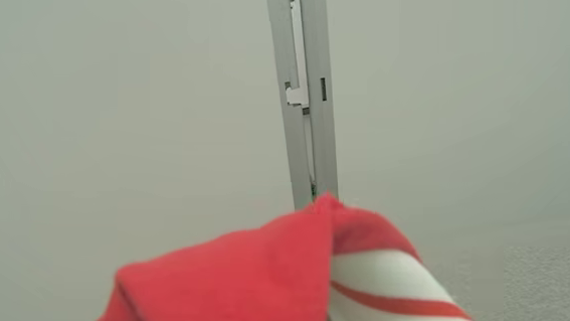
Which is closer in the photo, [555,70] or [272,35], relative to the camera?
[272,35]

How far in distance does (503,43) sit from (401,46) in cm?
16.8

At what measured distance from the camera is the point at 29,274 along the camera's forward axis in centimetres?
74.9

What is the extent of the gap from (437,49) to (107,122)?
517 mm

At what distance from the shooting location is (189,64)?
732mm

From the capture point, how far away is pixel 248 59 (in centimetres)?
74.9

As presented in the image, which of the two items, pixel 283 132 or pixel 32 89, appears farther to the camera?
pixel 283 132

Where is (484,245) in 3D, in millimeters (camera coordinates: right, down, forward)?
(197, 85, 497)

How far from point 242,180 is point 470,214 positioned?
416 millimetres

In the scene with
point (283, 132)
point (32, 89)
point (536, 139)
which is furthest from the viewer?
point (536, 139)

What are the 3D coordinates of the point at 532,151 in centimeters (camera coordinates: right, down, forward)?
(42.5, -1.2, 88.6)

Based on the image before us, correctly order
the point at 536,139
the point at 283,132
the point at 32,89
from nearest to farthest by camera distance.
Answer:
the point at 32,89
the point at 283,132
the point at 536,139

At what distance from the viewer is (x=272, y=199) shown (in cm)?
81.0

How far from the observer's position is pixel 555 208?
0.922m

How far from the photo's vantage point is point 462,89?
0.830 meters

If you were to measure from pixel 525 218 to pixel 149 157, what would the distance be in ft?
2.209

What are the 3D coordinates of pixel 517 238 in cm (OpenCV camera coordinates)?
(22.9, 7.9, 49.8)

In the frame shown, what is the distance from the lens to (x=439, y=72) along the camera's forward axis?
2.672 ft

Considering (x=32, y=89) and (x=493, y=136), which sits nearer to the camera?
(x=32, y=89)

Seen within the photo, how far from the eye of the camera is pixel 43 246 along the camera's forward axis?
74.4 centimetres

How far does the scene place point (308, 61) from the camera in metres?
0.770

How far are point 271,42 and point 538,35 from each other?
428mm

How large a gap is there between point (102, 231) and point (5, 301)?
0.665ft
